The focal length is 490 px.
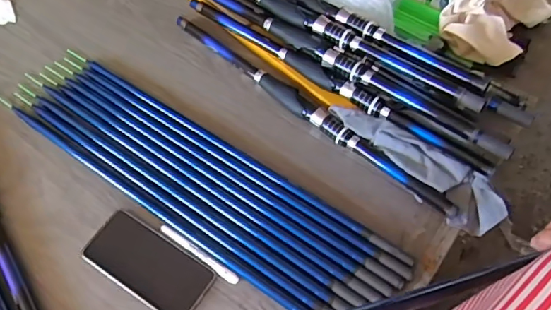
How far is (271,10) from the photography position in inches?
28.99

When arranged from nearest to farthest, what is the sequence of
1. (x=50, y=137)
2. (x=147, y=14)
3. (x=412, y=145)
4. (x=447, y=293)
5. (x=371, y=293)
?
(x=447, y=293) → (x=371, y=293) → (x=412, y=145) → (x=50, y=137) → (x=147, y=14)

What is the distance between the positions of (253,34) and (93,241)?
37.7 cm

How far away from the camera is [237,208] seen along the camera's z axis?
641 mm

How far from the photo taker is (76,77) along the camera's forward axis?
766 millimetres

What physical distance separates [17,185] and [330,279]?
0.441 metres

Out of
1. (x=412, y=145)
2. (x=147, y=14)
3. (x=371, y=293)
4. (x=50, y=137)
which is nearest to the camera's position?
(x=371, y=293)

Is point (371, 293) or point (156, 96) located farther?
point (156, 96)

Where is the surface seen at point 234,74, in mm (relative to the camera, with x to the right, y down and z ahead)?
(-62, -123, 754)

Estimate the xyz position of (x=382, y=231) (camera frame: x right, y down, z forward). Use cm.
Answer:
(13.6, 9.7, 61.7)

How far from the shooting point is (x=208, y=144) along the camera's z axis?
2.268 feet

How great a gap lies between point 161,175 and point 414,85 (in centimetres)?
35.9

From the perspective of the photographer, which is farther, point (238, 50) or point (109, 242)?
point (238, 50)

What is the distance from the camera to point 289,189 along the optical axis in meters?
0.652

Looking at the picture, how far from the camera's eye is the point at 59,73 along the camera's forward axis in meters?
0.772

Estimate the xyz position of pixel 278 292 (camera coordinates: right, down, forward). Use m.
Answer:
(0.004, 0.164, 0.584)

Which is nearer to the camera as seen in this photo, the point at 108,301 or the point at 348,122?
the point at 108,301

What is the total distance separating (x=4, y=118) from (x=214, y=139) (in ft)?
1.039

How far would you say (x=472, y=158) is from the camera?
2.031 feet

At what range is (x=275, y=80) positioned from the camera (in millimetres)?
725

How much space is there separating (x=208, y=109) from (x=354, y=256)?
308 mm

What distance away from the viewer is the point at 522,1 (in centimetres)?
74.1

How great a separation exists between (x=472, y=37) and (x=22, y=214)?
66.8cm
